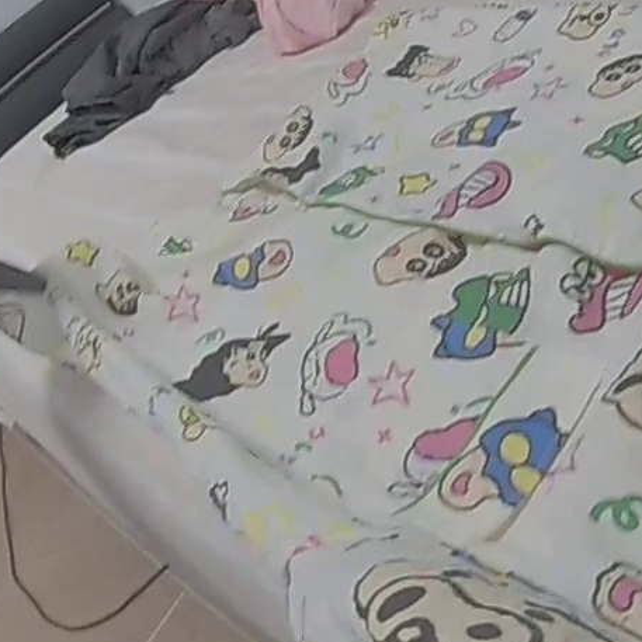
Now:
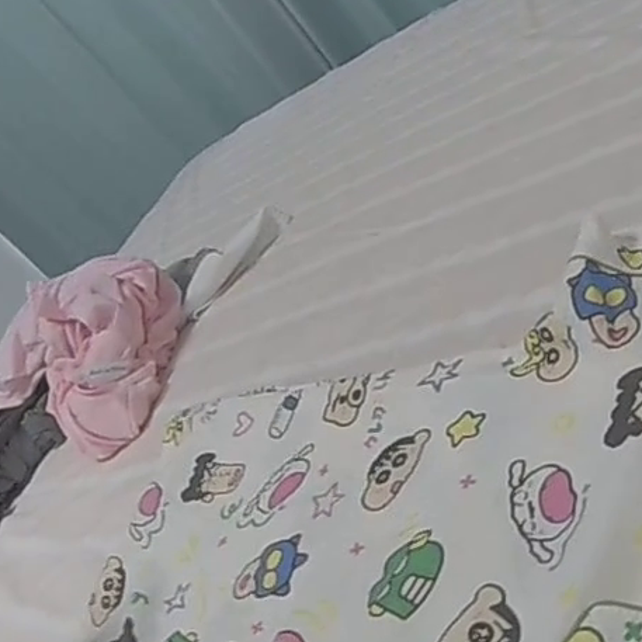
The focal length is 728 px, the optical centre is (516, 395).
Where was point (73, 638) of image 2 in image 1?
[241, 169]
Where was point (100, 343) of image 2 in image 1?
out of view
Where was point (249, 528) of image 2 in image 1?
[458, 101]
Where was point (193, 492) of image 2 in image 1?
[399, 71]
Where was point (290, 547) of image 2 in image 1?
[501, 116]
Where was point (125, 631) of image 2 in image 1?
[308, 157]
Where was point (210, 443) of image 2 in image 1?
[425, 38]
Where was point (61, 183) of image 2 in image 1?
out of view
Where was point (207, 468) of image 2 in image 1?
[417, 56]
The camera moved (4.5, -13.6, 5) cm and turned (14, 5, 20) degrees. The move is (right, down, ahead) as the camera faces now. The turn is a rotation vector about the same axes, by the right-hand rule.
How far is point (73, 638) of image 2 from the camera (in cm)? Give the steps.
Same point in image 1: (241, 169)
Lens distortion: too large to triangulate
Depth by eye ≈ 49.3 cm
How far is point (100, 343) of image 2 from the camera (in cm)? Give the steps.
Same point in image 1: out of view, so can't triangulate
Depth by eye ≈ 70.1 cm
